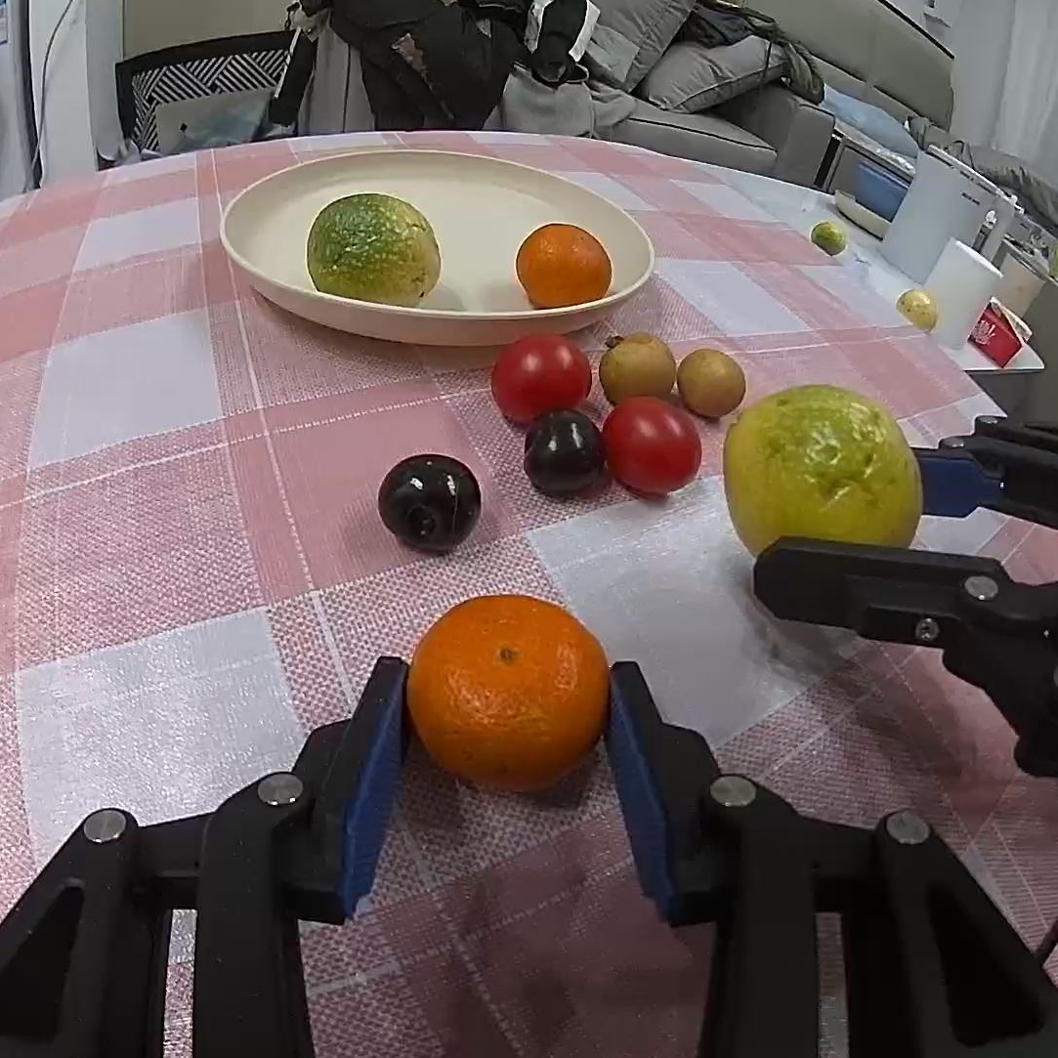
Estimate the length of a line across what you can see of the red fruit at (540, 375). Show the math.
Actual span ≈ 3.1 cm
Endpoints: (491, 391), (587, 361)
Span in pixels = √((587 − 491)² + (391 − 361)²) = 101 px
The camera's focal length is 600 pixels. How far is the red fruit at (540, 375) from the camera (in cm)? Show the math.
Distance from the camera = focal length × actual span / span in pixels = 600 × 3.1 / 101 = 18.4 cm
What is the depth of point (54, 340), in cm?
18.9
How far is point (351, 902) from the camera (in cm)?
6.3
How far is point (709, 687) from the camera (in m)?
0.143
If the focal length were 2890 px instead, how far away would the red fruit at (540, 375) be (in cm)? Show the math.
Distance from the camera = focal length × actual span / span in pixels = 2890 × 3.1 / 101 = 88.7 cm
